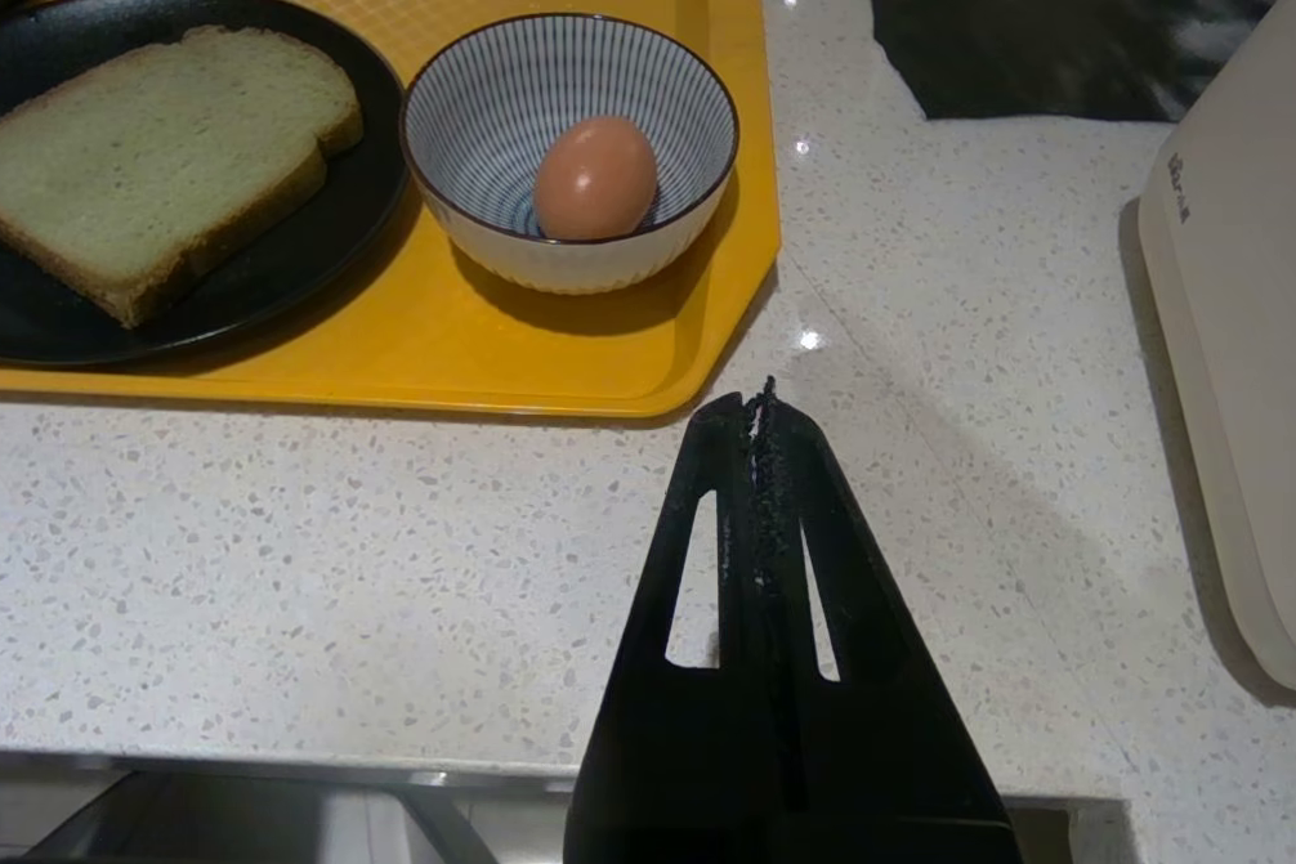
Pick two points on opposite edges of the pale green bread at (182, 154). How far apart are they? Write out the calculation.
Actual span ≈ 13.5 cm
Opposite edges: (17, 249), (337, 67)
Span in the image = √((337 − 17)² + (249 − 67)²) = 368 px
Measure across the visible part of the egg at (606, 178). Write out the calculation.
Actual span ≈ 4.3 cm
Opposite edges: (536, 178), (656, 178)
Span in the image = 656 − 536 = 120 px
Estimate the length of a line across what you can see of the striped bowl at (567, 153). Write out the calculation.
Actual span ≈ 11.0 cm
Opposite edges: (406, 153), (734, 153)
Span in the image = 734 − 406 = 328 px
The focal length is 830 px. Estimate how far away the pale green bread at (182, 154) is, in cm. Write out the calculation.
Distance from the camera = focal length × actual span / span in the image = 830 × 13.5 / 368 = 30.4 cm
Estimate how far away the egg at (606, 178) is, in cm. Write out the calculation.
Distance from the camera = focal length × actual span / span in the image = 830 × 4.3 / 120 = 29.7 cm
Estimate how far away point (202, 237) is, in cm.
29.3
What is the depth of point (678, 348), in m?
0.309
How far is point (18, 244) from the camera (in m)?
0.290
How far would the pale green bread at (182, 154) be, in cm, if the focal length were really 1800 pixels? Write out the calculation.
Distance from the camera = focal length × actual span / span in the image = 1800 × 13.5 / 368 = 66.0 cm
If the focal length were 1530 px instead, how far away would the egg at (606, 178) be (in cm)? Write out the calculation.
Distance from the camera = focal length × actual span / span in the image = 1530 × 4.3 / 120 = 54.8 cm
